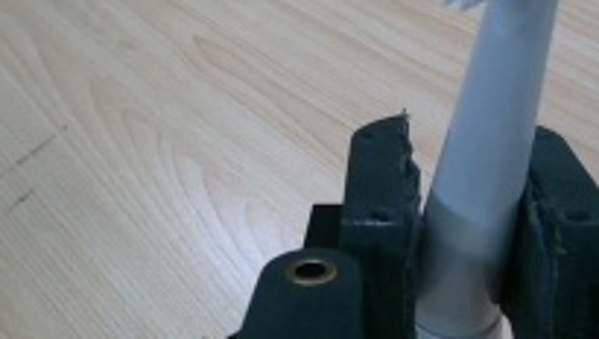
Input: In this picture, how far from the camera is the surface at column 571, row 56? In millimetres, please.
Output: Roughly 290 mm.
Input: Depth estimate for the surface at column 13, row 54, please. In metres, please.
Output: Its depth is about 0.376 m.
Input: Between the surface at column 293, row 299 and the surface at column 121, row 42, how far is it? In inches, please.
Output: About 12.6 in.
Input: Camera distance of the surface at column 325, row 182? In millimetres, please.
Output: Roughly 285 mm.
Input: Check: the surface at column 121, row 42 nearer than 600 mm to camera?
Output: Yes.
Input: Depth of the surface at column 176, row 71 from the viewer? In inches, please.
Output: Roughly 13.4 in.
